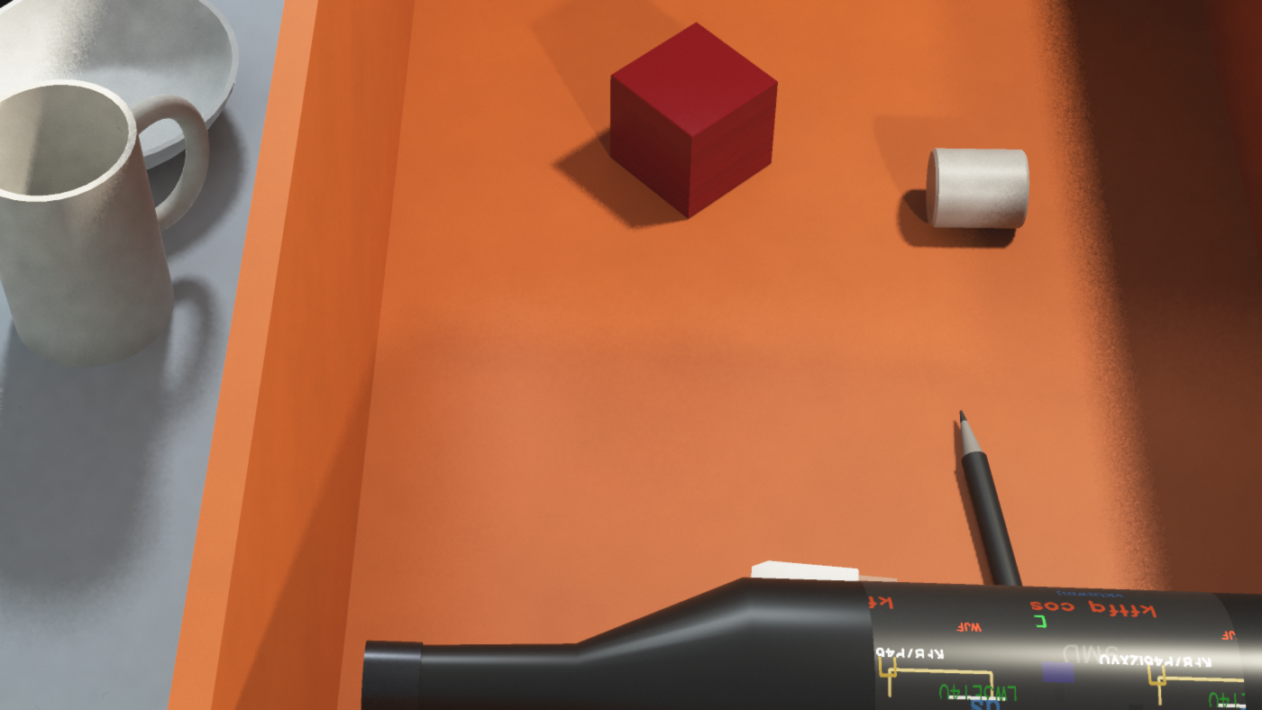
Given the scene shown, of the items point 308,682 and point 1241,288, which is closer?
point 308,682

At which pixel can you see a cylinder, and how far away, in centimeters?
[977,188], 95.2 centimeters

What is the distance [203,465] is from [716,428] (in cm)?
20.7

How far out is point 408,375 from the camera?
0.922m

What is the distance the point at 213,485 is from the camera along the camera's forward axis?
617 millimetres

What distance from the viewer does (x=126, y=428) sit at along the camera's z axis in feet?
2.973

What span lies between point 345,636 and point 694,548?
0.138 metres

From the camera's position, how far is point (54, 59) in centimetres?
103.2

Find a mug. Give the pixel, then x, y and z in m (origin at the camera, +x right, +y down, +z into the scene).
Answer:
(92,234), at (-0.210, -0.047, 0.871)

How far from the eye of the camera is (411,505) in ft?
2.885

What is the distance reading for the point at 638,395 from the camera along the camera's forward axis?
91.6 cm

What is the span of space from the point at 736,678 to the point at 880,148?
40.9cm

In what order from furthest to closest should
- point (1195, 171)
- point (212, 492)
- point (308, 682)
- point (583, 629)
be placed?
point (1195, 171)
point (583, 629)
point (308, 682)
point (212, 492)

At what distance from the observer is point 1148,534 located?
0.874 metres

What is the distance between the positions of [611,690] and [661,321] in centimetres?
29.9

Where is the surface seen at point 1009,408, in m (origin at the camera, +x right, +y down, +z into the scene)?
(0.155, 0.022, 0.913)

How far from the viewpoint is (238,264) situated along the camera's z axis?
96.4 cm

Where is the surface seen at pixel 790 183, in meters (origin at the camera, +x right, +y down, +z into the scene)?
(0.071, -0.076, 0.994)

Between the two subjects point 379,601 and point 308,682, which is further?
point 379,601
